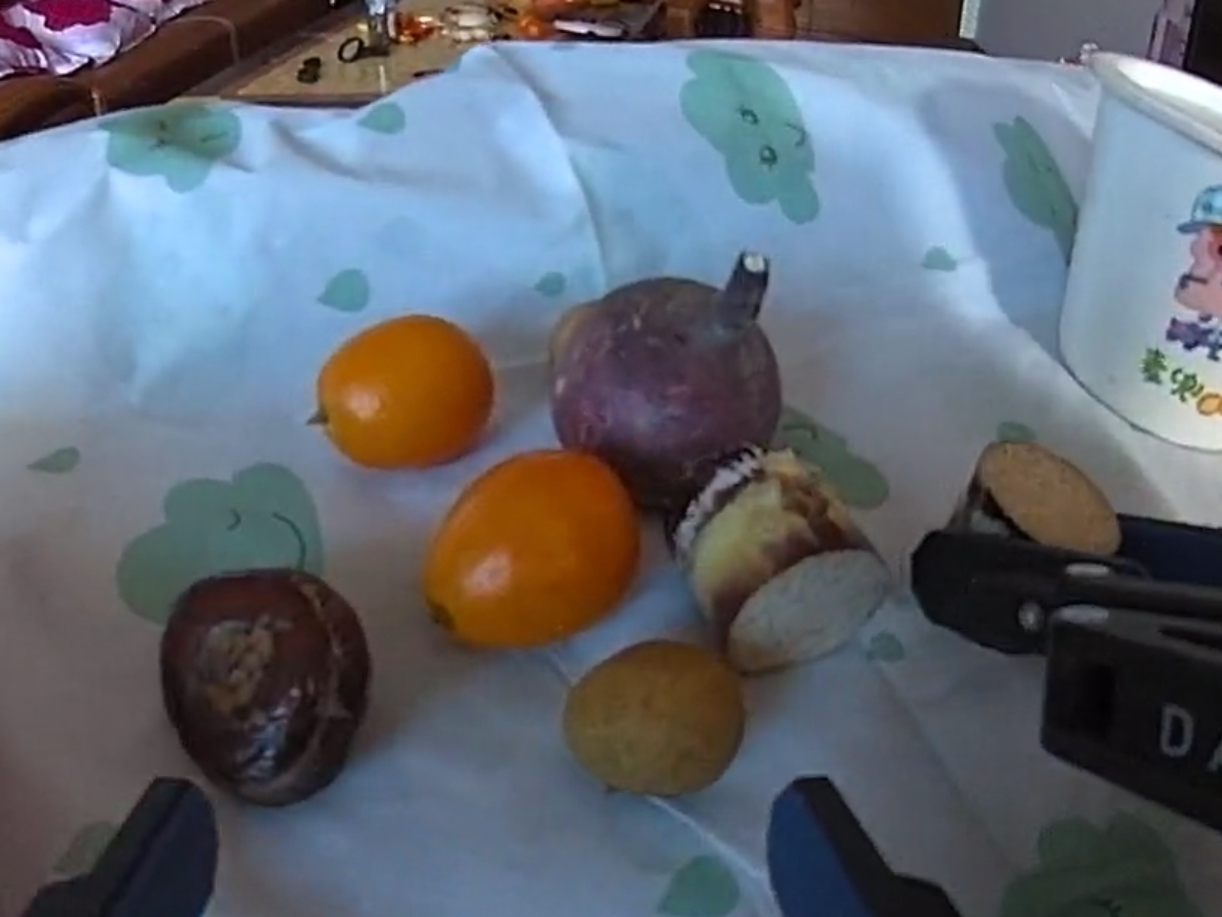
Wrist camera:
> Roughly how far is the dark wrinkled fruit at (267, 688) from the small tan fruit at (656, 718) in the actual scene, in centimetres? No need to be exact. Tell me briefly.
~6 cm
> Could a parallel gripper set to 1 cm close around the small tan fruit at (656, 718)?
No
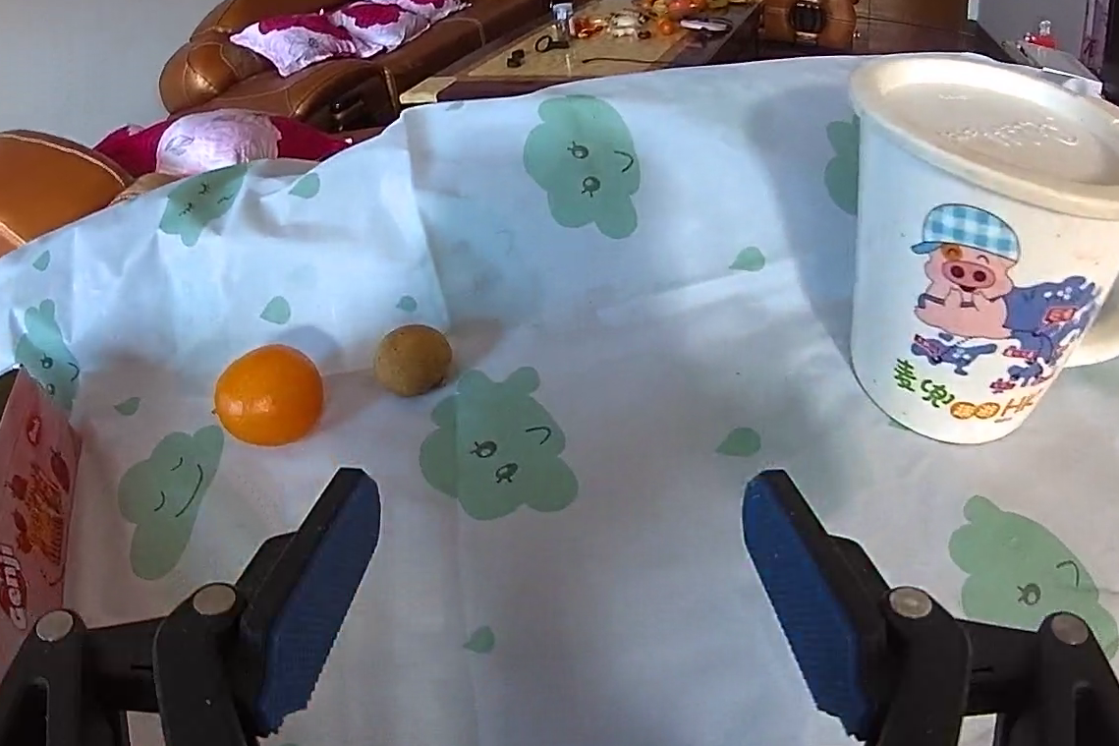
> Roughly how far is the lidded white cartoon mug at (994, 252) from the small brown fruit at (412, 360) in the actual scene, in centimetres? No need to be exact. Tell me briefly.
~18 cm
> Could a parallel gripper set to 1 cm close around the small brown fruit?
No
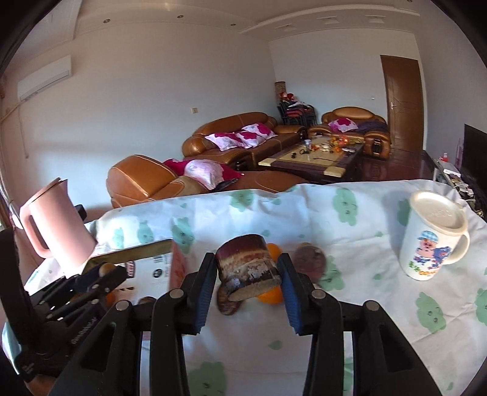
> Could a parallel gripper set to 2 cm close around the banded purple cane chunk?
No
